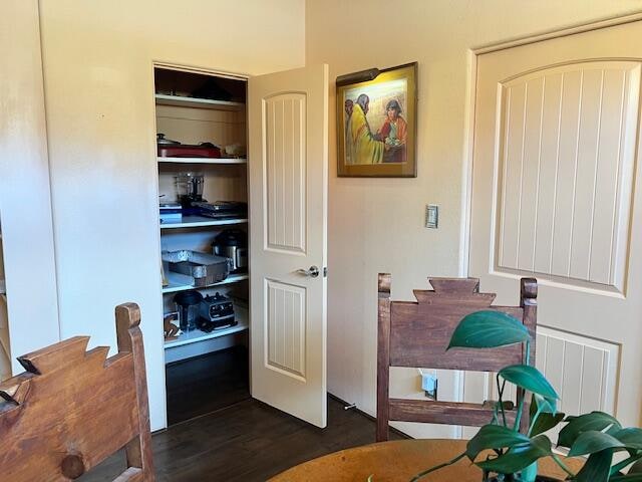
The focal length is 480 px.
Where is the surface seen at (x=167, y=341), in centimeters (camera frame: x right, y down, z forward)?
(-95, 62, 298)

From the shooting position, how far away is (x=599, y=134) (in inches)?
70.2

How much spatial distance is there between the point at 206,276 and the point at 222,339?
1.10 metres

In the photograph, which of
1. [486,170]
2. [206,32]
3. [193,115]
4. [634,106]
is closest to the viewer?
[634,106]

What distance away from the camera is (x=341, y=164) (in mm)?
2826

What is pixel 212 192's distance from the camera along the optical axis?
12.3 feet

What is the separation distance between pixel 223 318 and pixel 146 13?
1919 millimetres

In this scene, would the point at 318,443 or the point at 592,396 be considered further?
the point at 318,443

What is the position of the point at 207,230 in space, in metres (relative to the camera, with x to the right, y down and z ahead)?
(-0.87, -0.08, 3.70)

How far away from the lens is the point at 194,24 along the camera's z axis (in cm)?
256

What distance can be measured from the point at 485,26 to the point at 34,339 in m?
2.46

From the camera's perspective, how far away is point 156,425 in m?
2.64

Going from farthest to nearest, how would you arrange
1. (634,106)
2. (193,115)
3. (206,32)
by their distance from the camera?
(193,115) → (206,32) → (634,106)

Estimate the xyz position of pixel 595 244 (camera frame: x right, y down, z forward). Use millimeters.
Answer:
(1038, 13, 1824)

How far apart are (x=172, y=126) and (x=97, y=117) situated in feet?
3.98

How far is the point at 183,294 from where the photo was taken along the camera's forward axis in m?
3.35

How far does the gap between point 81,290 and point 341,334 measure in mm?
1454

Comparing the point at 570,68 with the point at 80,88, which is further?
the point at 80,88

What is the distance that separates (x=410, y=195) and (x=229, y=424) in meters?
1.64

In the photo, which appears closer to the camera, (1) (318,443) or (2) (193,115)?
(1) (318,443)

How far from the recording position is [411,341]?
1325 mm

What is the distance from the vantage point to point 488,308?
129cm

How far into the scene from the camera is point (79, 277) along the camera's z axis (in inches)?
91.4
